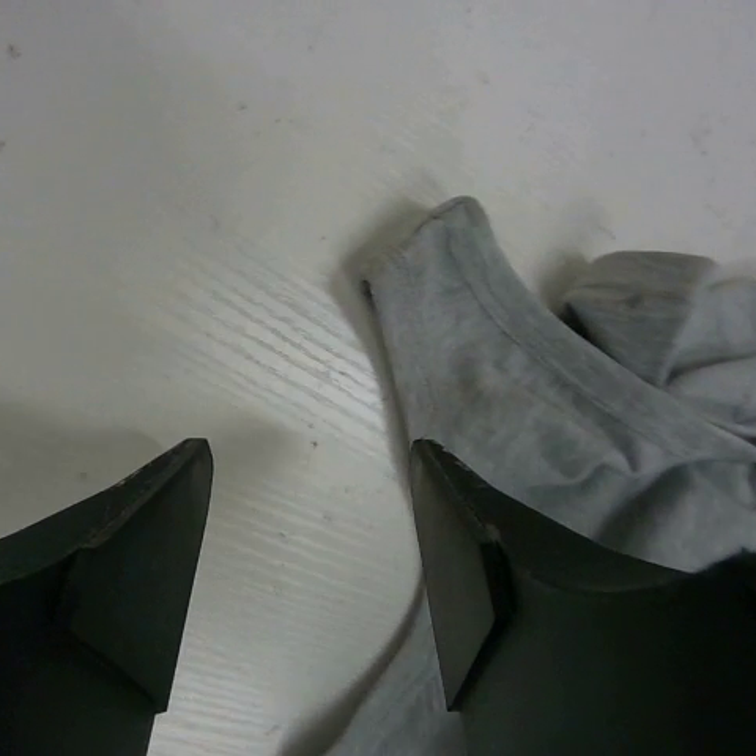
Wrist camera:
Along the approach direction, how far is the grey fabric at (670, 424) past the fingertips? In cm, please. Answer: 4.0
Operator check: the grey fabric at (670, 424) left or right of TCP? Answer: right
